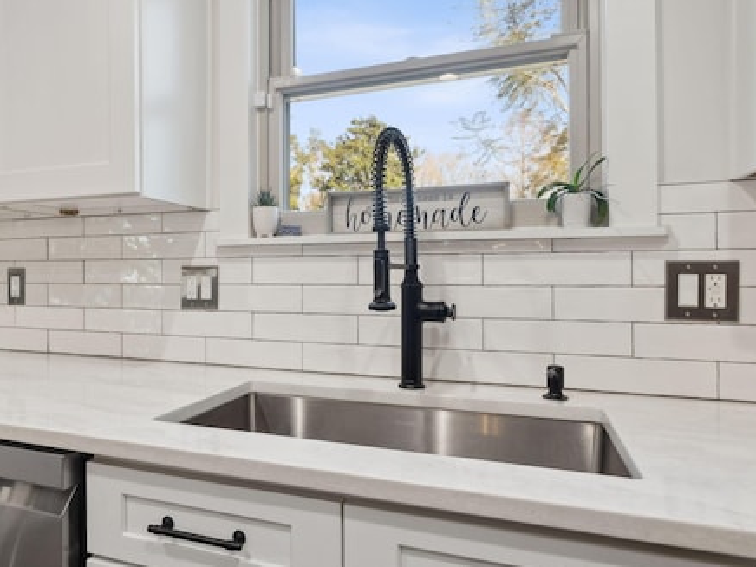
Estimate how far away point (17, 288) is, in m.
1.989
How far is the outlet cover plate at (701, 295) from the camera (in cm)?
119.7
